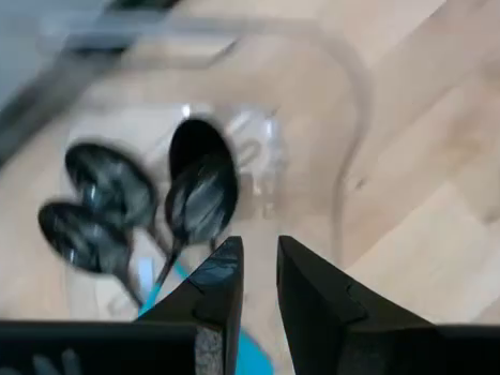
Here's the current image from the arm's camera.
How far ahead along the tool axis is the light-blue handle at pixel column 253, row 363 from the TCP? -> 0.092 m ahead.
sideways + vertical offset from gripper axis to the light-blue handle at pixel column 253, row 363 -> Go 0.008 m to the right and 0.139 m down.
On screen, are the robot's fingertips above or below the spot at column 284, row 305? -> In the picture, the robot's fingertips are above the spot at column 284, row 305.
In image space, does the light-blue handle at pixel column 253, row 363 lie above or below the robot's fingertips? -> In the photo, the light-blue handle at pixel column 253, row 363 is below the robot's fingertips.
